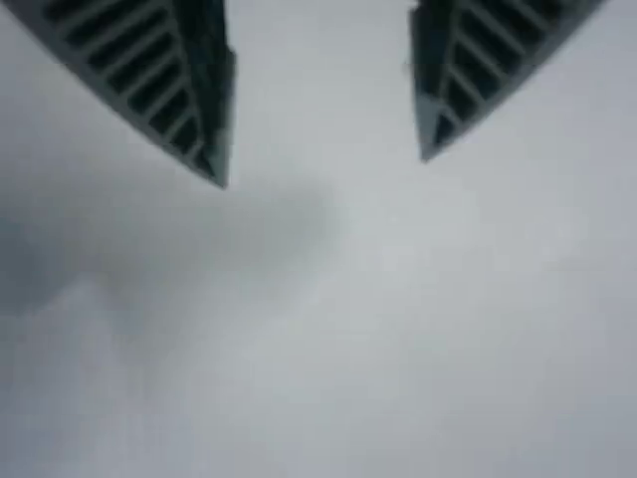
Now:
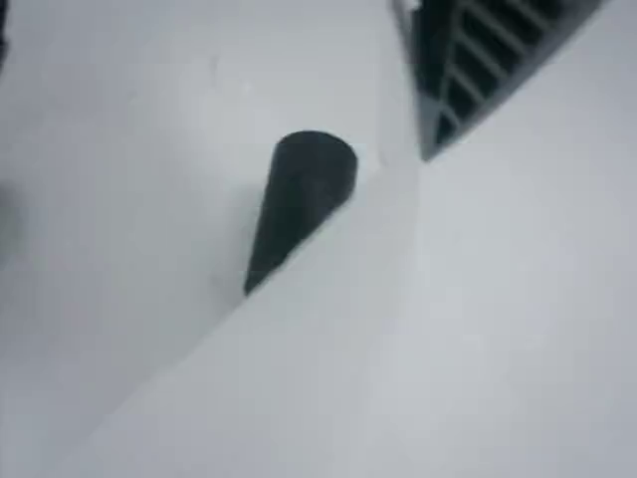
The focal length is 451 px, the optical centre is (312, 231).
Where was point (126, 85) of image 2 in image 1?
out of view
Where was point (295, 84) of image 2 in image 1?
hidden
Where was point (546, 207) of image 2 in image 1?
[501, 230]
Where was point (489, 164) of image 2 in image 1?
[416, 182]
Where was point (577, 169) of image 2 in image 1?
[537, 182]
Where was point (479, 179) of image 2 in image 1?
[407, 200]
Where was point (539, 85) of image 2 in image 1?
hidden
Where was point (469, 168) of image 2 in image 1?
[391, 188]
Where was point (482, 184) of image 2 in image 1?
[412, 206]
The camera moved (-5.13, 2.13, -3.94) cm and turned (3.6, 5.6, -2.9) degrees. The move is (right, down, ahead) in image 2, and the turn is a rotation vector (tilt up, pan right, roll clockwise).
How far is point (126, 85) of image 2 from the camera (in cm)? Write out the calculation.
In image 1: out of view, so can't triangulate
Estimated depth ≈ 17.0 cm
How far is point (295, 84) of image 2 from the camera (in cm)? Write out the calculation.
In image 1: hidden, so can't triangulate
Estimated depth ≈ 16.6 cm
